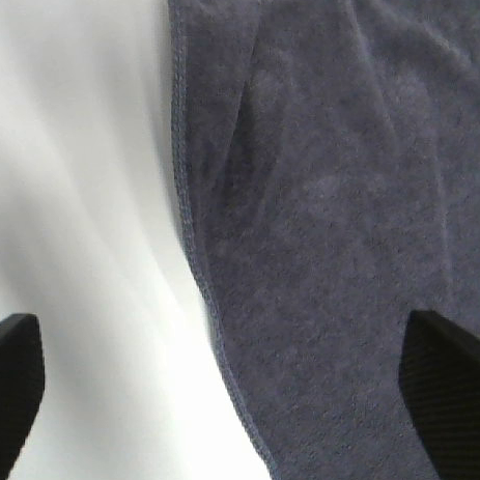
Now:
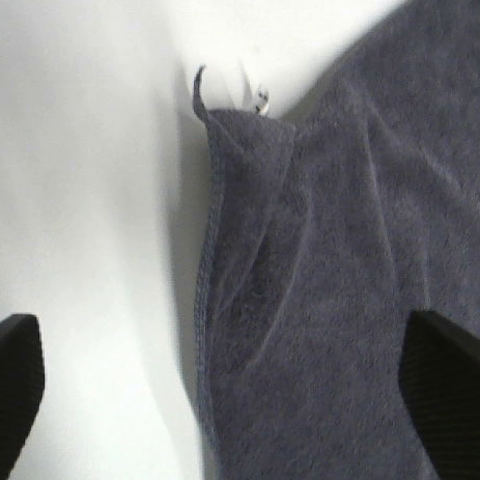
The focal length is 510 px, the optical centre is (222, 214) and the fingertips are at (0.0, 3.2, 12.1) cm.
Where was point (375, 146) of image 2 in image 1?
[364, 17]
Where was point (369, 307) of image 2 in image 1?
[373, 185]
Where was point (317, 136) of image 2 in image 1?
out of view
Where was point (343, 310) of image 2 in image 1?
[344, 188]
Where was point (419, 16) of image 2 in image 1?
out of view
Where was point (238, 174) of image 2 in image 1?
[201, 29]
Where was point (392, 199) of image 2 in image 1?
[392, 75]
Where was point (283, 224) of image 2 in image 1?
[263, 91]
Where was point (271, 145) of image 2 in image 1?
[236, 2]
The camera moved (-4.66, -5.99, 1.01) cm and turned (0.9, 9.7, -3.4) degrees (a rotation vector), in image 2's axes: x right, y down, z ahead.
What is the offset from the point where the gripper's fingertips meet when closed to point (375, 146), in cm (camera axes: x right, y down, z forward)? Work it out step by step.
In image 1: (364, 17)
Lens distortion: small
Corrected for the turn = (364, 17) rotated by (-0.9, -9.7, 3.4) degrees = (284, 38)
Parallax in y = 38 - 146 = -108 px
Pixels from centre = 38 - 214 = -176 px
Depth = (focal length × move down - pixels from centre × move ahead) / parallax = (510 × (-5.99) - (-176) × 1.01) / (-108) = (-3054.9 - (-177.76)) / (-108) = -2877.14 / (-108) = 26.6 cm
Right of the camera = (x - centre x) × depth / focal length = (375 - 222) × 26.6 / 510 = 8.0 cm
Down from the camera = (y - centre y) × depth / focal length = (146 - 214) × 26.6 / 510 = -3.5 cm
Offset = (right, down, depth) - fingertips = (8.0, -3.5, 26.6) - (0.0, 3.2, 12.1) = (8.0, -6.7, 14.5) cm
Between the fingers? no
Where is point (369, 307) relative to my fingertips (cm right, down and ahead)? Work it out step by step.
In image 1: (373, 185)
Lens distortion: small
Corrected for the turn = (373, 185) rotated by (-0.9, -9.7, 3.4) degrees = (284, 200)
Parallax in y = 200 - 307 = -107 px
Pixels from centre = 200 - 214 = -14 px
Depth = (focal length × move down - pixels from centre × move ahead) / parallax = (510 × (-5.99) - (-14) × 1.01) / (-107) = (-3054.9 - (-14.14)) / (-107) = -3040.76 / (-107) = 28.4 cm
Right of the camera = (x - centre x) × depth / focal length = (369 - 222) × 28.4 / 510 = 8.2 cm
Down from the camera = (y - centre y) × depth / focal length = (307 - 214) × 28.4 / 510 = 5.2 cm
Offset = (right, down, depth) - fingertips = (8.2, 5.2, 28.4) - (0.0, 3.2, 12.1) = (8.2, 2.0, 16.3) cm
Between the fingers? no
